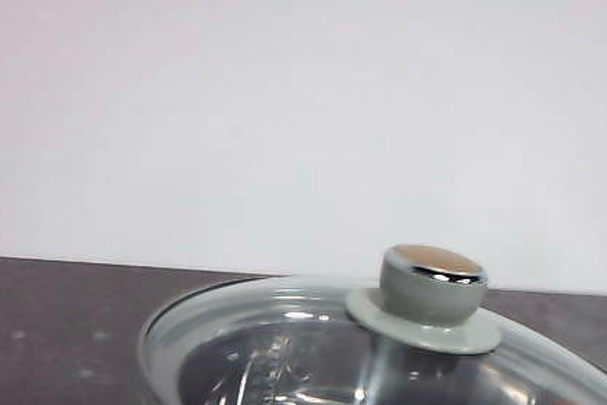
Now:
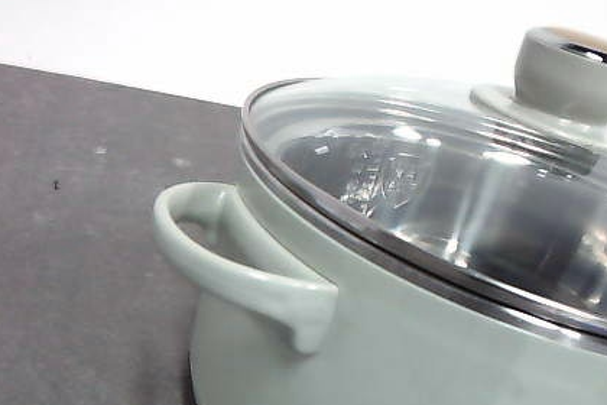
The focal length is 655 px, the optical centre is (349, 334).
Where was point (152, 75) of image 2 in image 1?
[71, 248]
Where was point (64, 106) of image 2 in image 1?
out of view
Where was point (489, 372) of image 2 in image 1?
out of view
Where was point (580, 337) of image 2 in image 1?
out of view
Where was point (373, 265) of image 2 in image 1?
out of view
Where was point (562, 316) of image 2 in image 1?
out of view
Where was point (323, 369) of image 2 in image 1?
out of view
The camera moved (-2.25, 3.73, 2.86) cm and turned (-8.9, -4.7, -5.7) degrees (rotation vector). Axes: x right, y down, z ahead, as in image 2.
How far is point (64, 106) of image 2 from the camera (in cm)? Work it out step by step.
In image 1: out of view, so can't triangulate
Depth ≈ 59.0 cm
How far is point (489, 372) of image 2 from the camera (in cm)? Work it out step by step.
In image 1: out of view, so can't triangulate
Depth ≈ 18.4 cm
